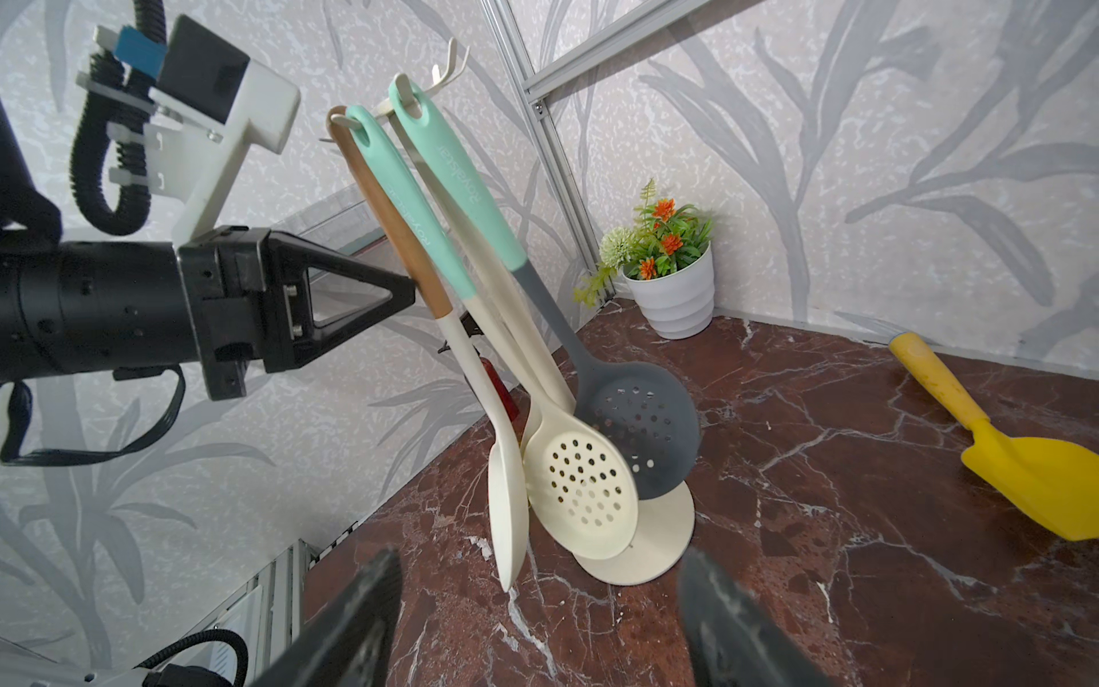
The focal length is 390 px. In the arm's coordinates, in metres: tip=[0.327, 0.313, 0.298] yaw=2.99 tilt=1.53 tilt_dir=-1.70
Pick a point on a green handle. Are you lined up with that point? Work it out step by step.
Green handle: at (442, 251)
Spot straight below the gripper: below the image
Offset right in the image ≈ -0.041 m
Offset up in the image ≈ 0.164 m
Image right, in the arm's axes = (cos(yaw), sin(yaw)) = (cos(2.99), sin(2.99)) = (-0.989, 0.151)
Image up, in the arm's axes = (-sin(yaw), cos(yaw)) = (-0.151, -0.989)
Move = offset right × image right + offset up × image up = -0.041 × (-0.989, 0.151) + 0.164 × (-0.151, -0.989) = (0.016, -0.168) m
Target = tip + move = (0.327, 0.313) + (0.016, -0.168) = (0.343, 0.145) m
Length of the move = √(0.016² + (-0.168)²) = 0.169 m
Lined up (within 0.02 m)? 0.169 ≥ 0.02, so no
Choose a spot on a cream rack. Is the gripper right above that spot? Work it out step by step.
Cream rack: at (660, 542)
Spot straight below the gripper: below the image
Offset right in the image ≈ 0.002 m
Offset up in the image ≈ 0.185 m
Image right, in the arm's axes = (cos(yaw), sin(yaw)) = (cos(2.99), sin(2.99)) = (-0.989, 0.151)
Image up, in the arm's axes = (-sin(yaw), cos(yaw)) = (-0.151, -0.989)
Move = offset right × image right + offset up × image up = 0.002 × (-0.989, 0.151) + 0.185 × (-0.151, -0.989) = (-0.030, -0.183) m
Target = tip + move = (0.327, 0.313) + (-0.030, -0.183) = (0.297, 0.130) m
Length of the move = √((-0.030)² + (-0.183)²) = 0.185 m
Lined up (within 0.02 m)? 0.185 ≥ 0.02, so no
